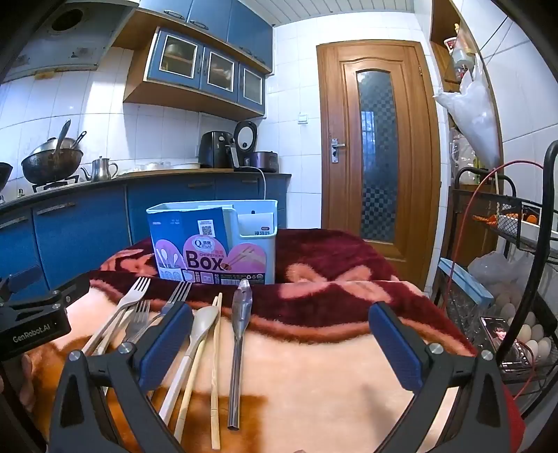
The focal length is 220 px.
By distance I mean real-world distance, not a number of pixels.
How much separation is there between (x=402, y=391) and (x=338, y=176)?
1498 mm

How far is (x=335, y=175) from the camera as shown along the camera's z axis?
145.6 cm

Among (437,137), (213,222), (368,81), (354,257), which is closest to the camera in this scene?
(213,222)

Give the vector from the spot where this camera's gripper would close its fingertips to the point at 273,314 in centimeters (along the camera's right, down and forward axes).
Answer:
(-0.8, 4.1, 9.0)

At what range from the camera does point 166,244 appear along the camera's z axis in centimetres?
27.1

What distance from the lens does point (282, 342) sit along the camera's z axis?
6.93 inches

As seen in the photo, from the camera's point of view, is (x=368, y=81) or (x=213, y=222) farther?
(x=368, y=81)

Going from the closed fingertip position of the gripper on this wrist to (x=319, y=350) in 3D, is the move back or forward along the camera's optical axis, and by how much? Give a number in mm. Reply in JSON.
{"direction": "forward", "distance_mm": 35}

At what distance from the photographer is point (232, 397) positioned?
0.11m

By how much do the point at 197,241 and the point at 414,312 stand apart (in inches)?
10.95

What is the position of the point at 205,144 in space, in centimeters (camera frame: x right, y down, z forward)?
(-49.0, -64.2, 124.8)

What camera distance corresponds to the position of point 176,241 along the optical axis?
266 millimetres

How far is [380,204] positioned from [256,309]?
1389mm

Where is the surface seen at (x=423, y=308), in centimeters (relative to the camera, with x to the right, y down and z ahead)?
(16.9, 7.9, 20.2)

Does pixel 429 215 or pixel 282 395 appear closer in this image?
pixel 282 395

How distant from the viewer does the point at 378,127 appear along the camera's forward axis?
1215mm

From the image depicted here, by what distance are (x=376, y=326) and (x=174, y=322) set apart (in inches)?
3.87

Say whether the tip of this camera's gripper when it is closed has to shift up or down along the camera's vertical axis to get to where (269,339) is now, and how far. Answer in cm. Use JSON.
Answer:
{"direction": "down", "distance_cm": 5.2}

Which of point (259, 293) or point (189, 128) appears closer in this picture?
point (259, 293)

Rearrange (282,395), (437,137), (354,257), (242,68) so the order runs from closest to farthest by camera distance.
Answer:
(282,395) → (354,257) → (437,137) → (242,68)

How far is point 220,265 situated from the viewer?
0.909 feet

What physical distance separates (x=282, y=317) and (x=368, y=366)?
0.338 feet

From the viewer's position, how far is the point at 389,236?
4.532ft

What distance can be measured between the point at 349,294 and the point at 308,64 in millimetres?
1854

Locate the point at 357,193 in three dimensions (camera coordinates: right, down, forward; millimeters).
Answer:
(550, -344, 1412)

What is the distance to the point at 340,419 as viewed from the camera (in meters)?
0.10

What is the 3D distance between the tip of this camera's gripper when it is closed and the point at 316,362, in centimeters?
7.0
